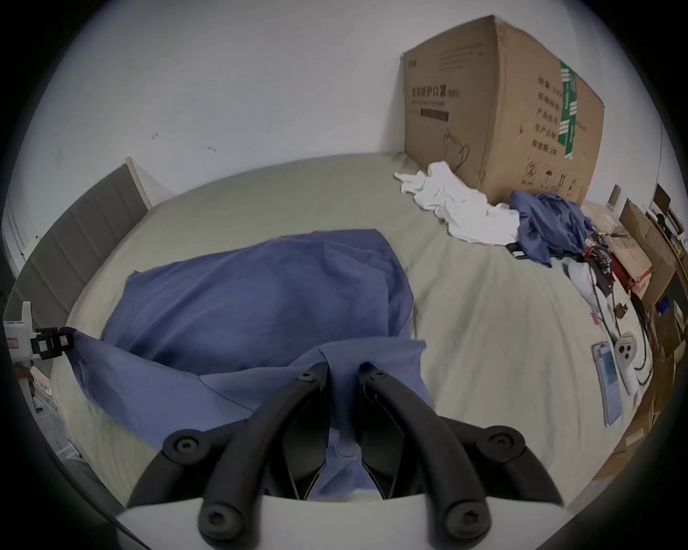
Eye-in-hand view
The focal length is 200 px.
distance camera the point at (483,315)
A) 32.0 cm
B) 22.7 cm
B
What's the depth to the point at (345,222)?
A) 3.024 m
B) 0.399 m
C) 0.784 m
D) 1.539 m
B
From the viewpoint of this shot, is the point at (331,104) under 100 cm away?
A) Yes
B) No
A
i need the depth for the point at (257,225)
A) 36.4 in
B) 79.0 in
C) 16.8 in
C
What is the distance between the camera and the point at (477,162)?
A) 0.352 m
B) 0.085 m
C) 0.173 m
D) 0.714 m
A
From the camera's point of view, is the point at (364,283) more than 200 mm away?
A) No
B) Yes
B
